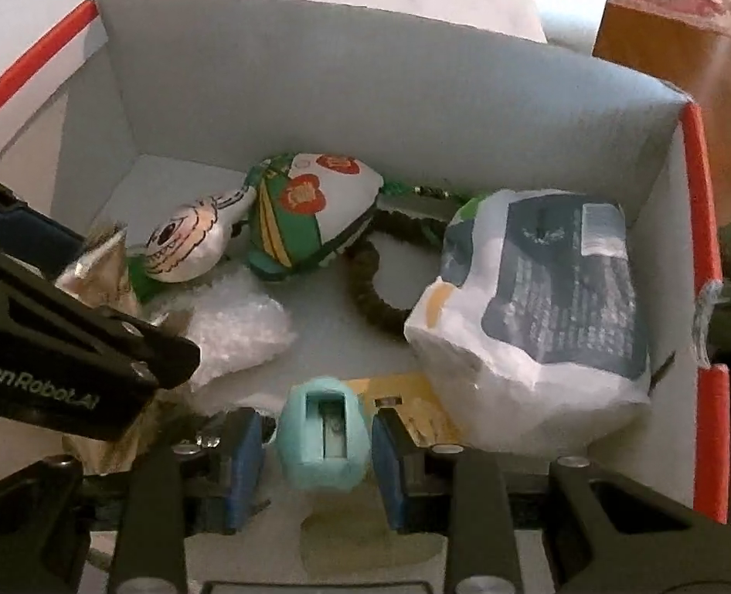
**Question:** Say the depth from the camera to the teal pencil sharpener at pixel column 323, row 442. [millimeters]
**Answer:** 126 mm

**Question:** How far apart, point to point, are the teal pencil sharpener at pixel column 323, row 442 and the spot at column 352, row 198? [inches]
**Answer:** 5 in

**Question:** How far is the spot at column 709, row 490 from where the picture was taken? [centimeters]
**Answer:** 11 cm

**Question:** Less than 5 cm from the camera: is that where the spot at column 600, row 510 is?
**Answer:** nope

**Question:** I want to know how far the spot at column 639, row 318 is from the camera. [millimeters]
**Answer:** 178 mm

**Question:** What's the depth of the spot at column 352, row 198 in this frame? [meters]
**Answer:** 0.24 m

